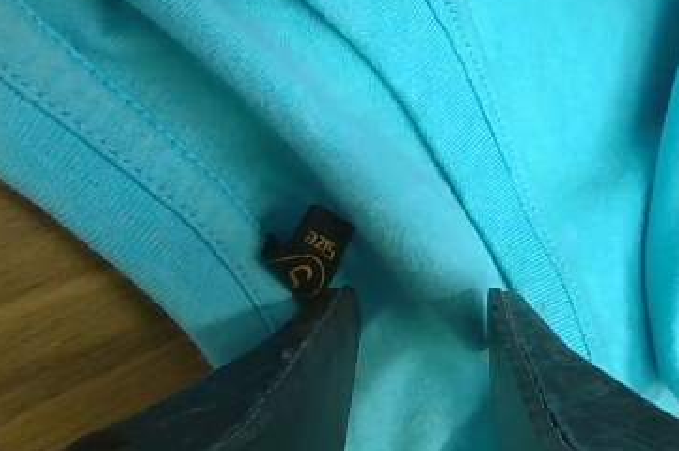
Operator: Quick check: is the hand left or right of the fabric @ column 561, row 23 in the frame?
Robot: Left
Operator: If the small dark label were moved to the right, would it end up farther from the gripper?
Robot: No
Operator: Say whether the fabric @ column 561, row 23 appears up or down from the small dark label in the image.
Robot: Up
